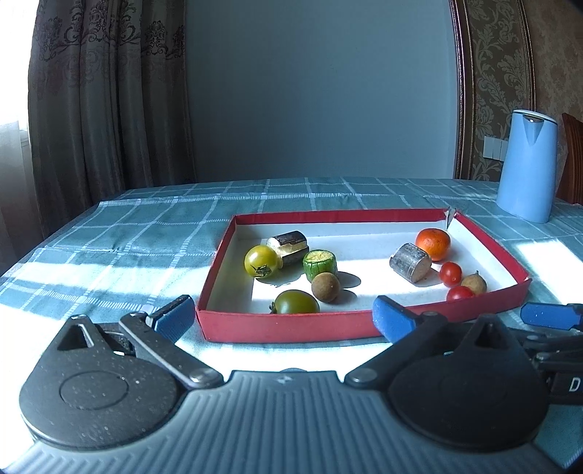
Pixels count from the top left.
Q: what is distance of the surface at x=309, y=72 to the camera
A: The scene depth at the surface at x=309, y=72 is 39.9 inches.
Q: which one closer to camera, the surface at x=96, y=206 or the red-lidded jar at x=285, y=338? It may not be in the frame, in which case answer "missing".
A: missing
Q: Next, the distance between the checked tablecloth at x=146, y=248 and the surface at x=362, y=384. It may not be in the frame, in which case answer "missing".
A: A string stretched from the checked tablecloth at x=146, y=248 to the surface at x=362, y=384 would measure 13.7 inches.
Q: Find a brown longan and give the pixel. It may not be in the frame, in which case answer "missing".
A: x=325, y=287
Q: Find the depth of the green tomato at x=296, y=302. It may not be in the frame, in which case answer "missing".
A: The green tomato at x=296, y=302 appears at a camera distance of 7.8 inches.
